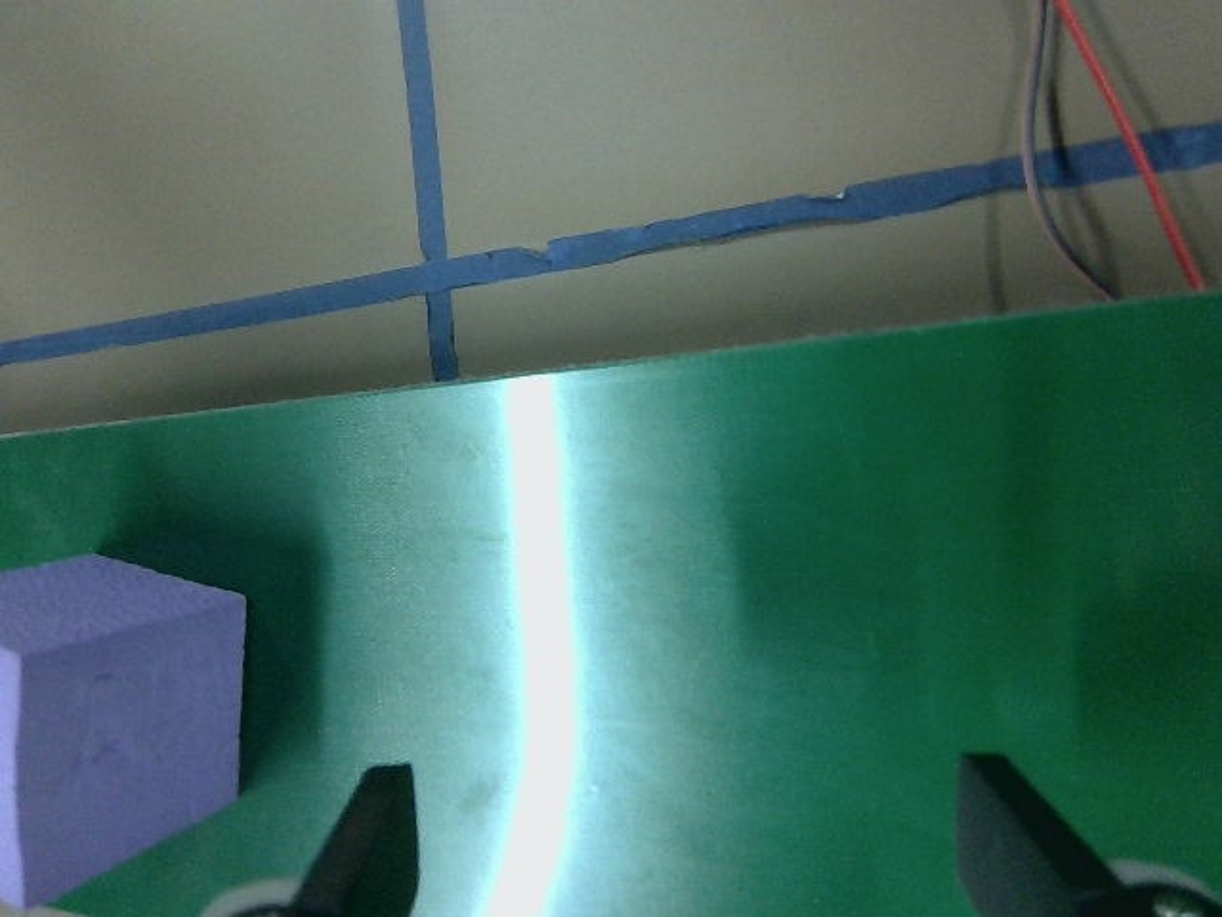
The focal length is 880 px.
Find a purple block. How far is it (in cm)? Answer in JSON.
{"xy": [121, 654], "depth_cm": 20.5}
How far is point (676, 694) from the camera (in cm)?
19.2
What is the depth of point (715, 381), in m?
0.183
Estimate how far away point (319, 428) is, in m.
0.223
